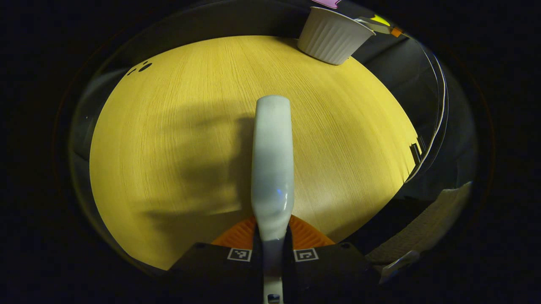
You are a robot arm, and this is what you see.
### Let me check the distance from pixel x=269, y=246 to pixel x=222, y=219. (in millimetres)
roughly 72 mm

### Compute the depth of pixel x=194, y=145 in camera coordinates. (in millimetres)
roughly 142 mm

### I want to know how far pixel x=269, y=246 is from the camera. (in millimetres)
roughly 83 mm

